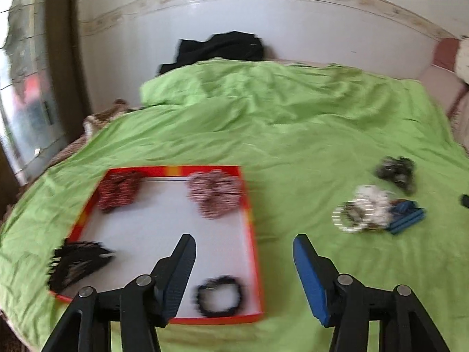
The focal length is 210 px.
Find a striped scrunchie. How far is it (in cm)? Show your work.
Pixel: (216, 193)
Endpoints: (188, 197), (243, 191)
Span in the image = √((243 - 188)² + (197 - 191)²) = 55 px
Actual span ≈ 8.4 cm
Depth = focal length × actual span / span in the image = 210 × 8.4 / 55 = 32.1 cm
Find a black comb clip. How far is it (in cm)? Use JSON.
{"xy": [76, 263], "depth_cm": 19.2}
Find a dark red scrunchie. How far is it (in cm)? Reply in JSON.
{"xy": [119, 190], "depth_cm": 30.5}
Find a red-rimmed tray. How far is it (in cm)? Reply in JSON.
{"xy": [249, 226], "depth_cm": 28.0}
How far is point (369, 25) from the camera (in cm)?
61.2
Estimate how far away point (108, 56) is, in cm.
79.8
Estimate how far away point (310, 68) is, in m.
0.57
